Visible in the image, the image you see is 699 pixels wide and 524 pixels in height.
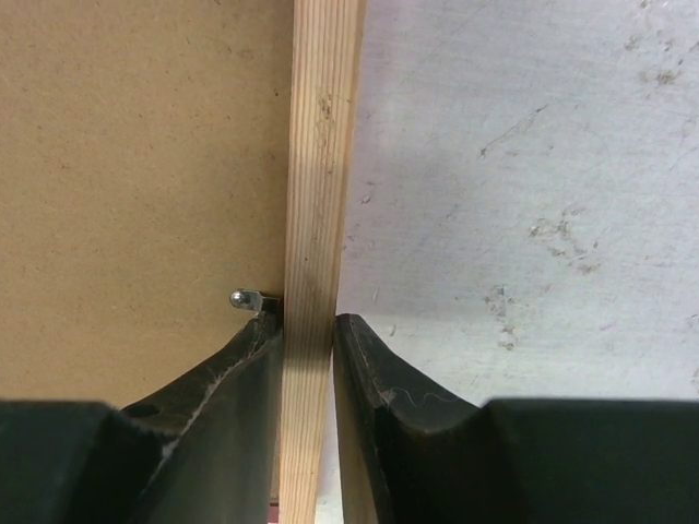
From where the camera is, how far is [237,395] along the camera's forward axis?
0.08m

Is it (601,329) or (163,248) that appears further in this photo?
(601,329)

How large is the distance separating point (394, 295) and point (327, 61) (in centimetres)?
8.2

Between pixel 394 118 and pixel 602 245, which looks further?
pixel 602 245

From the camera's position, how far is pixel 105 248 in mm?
138

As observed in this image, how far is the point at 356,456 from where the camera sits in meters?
0.10

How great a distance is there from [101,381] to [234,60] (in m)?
0.12

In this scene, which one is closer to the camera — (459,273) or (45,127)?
(45,127)

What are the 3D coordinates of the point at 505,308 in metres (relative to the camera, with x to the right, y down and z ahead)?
(0.054, 0.016, 0.169)

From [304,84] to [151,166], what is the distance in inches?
1.97

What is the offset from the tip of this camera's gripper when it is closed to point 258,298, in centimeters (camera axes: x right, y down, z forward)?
(-1.5, -0.6, 0.0)

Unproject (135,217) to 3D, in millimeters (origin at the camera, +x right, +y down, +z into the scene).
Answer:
(-62, -13, 134)

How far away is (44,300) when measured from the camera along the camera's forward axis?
0.15 metres

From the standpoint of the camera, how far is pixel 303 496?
182 millimetres

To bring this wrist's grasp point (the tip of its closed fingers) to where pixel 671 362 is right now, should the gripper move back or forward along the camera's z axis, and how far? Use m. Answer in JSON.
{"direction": "forward", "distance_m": 0.037}

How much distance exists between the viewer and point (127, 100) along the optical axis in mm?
119

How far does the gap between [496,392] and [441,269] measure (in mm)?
63

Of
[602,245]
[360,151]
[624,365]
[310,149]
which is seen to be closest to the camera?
[310,149]

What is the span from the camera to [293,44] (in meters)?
0.12

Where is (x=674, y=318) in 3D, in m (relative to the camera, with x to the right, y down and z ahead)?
(0.115, 0.020, 0.175)

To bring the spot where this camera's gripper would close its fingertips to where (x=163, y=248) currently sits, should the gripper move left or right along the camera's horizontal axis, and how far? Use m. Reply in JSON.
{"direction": "left", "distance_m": 0.042}

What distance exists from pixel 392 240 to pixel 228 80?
0.07m

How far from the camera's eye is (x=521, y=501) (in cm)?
3.1

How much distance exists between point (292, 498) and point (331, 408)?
4.0 centimetres

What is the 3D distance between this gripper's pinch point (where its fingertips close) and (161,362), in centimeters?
5.6

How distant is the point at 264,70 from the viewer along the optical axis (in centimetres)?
11.7

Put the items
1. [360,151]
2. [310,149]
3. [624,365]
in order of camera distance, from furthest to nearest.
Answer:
[624,365], [360,151], [310,149]
